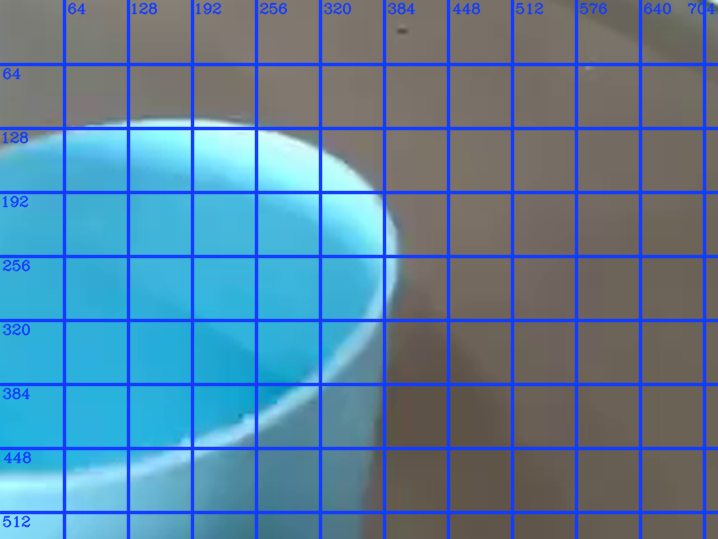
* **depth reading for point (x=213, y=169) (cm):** 14
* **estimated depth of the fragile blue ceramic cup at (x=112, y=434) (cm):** 17
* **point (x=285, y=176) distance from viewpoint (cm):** 14
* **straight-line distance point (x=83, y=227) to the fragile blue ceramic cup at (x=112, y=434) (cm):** 4
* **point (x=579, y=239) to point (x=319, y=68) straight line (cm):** 13
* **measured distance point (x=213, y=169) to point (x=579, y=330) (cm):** 12
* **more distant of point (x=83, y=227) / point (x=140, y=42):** point (x=140, y=42)
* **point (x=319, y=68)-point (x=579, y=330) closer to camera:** point (x=579, y=330)
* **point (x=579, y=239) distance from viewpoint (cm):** 26
